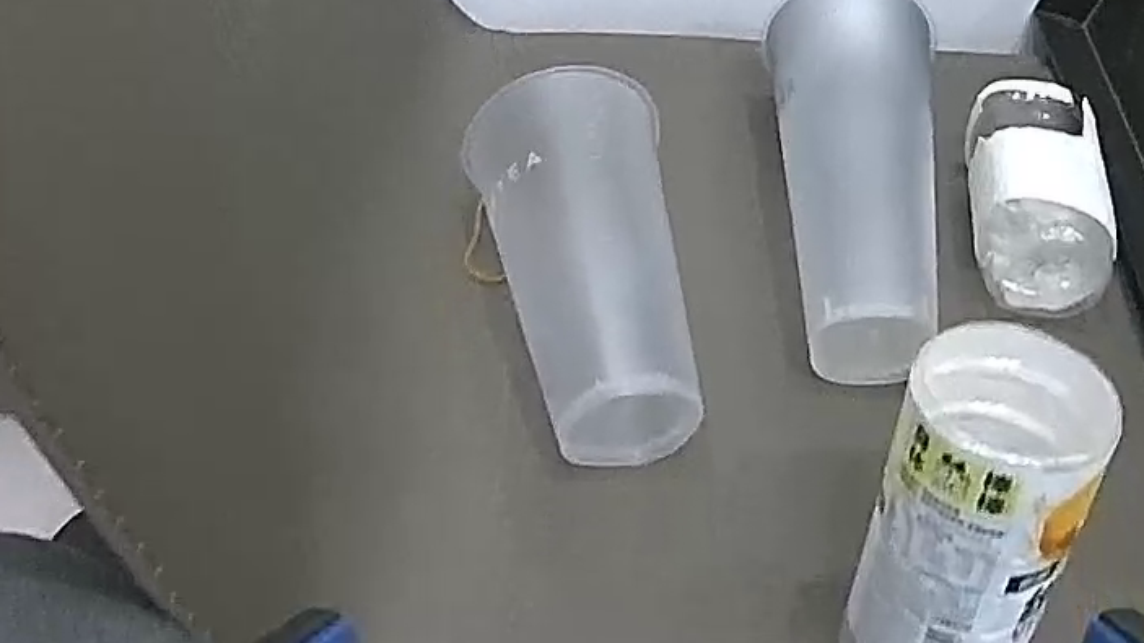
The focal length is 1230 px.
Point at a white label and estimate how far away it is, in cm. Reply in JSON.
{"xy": [965, 546], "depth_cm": 34.2}
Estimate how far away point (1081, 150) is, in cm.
56.0
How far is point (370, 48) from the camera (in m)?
0.501
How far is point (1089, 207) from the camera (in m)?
0.536
